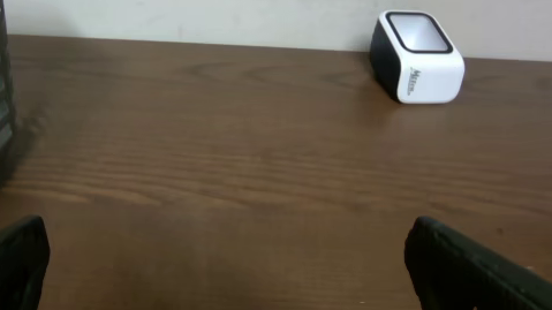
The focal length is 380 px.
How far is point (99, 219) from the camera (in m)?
0.30
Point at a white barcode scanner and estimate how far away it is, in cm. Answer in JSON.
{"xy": [416, 61], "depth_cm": 45.5}
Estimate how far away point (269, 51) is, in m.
0.60
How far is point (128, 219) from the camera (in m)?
0.30
